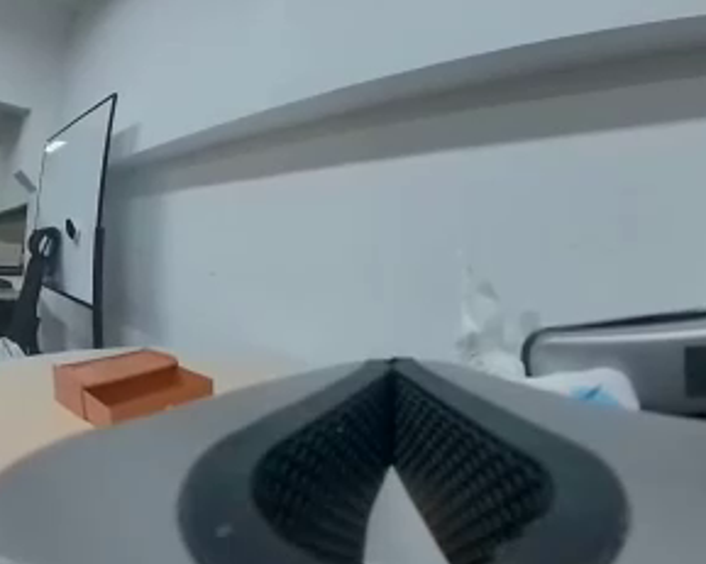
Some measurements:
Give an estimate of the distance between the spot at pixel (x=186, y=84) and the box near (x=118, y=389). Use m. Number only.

1.115

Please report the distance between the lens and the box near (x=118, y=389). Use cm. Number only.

75.2

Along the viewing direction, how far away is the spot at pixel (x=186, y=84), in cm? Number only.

124.0

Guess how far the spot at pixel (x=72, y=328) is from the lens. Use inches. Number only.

96.1

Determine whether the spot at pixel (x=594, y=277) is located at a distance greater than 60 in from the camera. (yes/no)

No

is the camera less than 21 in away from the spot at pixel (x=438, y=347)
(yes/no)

No

